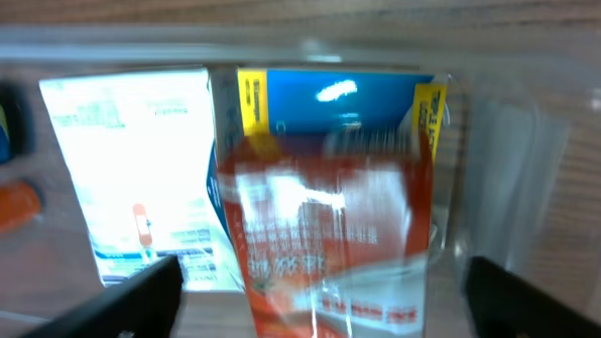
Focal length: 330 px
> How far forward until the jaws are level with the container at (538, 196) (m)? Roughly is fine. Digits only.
0.07
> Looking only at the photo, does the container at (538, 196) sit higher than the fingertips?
yes
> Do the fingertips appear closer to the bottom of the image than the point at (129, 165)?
yes
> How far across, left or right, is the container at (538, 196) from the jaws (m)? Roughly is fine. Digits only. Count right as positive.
0.11
